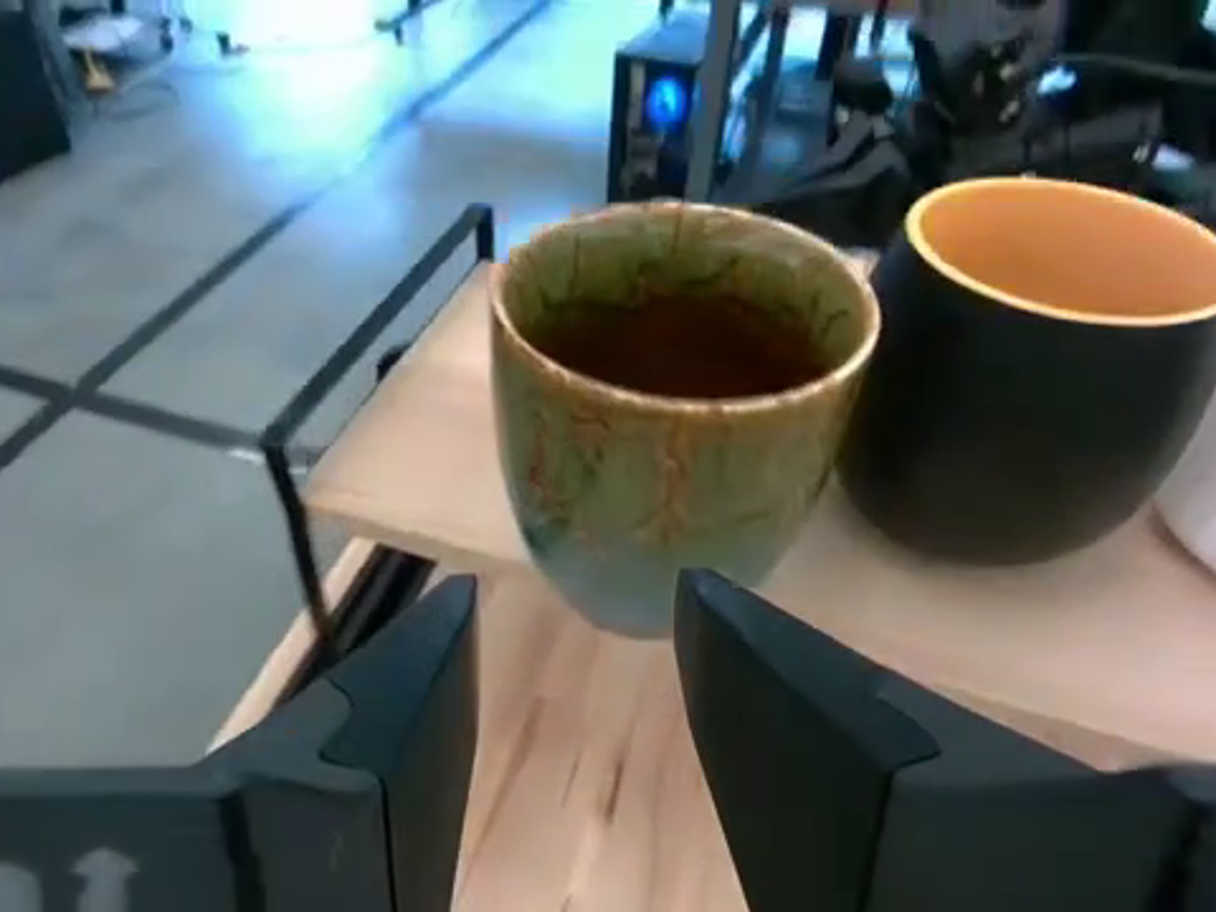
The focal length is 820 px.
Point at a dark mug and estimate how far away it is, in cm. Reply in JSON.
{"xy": [1032, 431], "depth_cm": 22.6}
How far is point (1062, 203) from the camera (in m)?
0.257
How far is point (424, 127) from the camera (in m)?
2.988
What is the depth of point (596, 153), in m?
2.800
